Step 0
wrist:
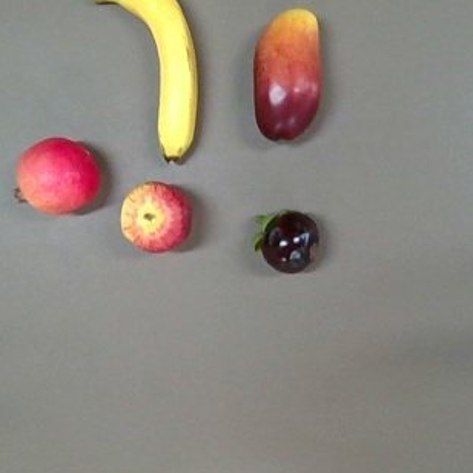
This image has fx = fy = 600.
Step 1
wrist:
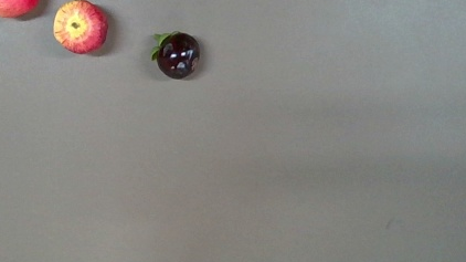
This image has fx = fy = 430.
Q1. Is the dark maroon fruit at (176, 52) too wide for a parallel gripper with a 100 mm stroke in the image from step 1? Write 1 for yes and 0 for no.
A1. 0

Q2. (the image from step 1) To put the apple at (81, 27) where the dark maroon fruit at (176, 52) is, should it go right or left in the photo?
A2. Right.

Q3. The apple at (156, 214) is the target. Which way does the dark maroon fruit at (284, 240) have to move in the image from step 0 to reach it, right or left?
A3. Left.

